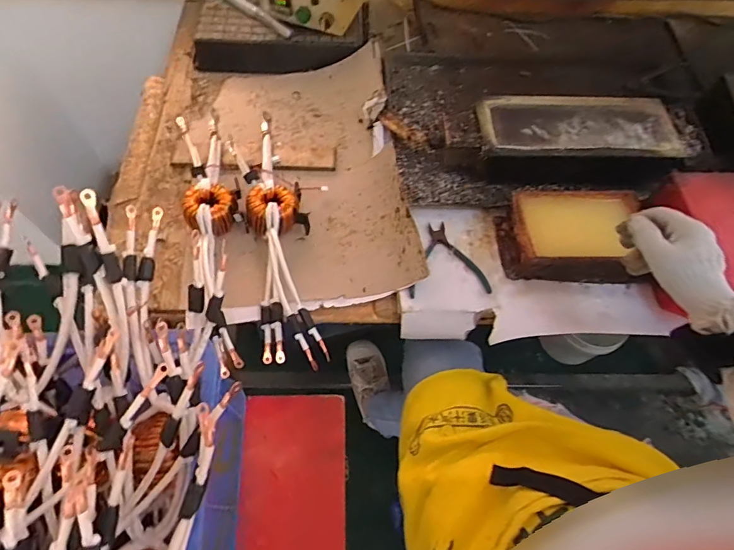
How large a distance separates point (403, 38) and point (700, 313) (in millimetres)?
887

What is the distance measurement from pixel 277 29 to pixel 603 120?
2.195ft

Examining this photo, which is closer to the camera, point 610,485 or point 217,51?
point 610,485

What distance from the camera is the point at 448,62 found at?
987mm

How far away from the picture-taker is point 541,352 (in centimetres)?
154.1

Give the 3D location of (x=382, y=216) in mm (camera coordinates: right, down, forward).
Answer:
(27, -101, 761)

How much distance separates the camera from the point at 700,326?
18.43 inches

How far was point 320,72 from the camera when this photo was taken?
0.95 meters

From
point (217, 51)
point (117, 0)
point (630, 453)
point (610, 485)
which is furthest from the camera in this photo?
point (117, 0)

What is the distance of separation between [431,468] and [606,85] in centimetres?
85.8

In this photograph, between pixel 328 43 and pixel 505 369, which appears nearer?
pixel 328 43

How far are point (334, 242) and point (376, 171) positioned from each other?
153 millimetres

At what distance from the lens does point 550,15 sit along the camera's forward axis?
1.16m

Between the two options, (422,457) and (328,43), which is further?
(328,43)

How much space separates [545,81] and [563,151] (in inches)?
15.44

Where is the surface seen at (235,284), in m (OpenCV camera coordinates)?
(-0.222, 0.017, 0.741)

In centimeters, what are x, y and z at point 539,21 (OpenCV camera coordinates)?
(46.1, -67.9, 117.2)

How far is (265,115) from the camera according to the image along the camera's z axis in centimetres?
85.8

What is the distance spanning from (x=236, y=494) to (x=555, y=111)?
2.676 ft

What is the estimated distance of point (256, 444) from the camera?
0.66m

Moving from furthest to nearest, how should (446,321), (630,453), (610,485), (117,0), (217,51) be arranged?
(117,0) > (217,51) > (446,321) > (630,453) > (610,485)

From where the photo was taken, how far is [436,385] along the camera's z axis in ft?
2.33

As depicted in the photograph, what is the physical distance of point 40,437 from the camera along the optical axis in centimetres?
41.5
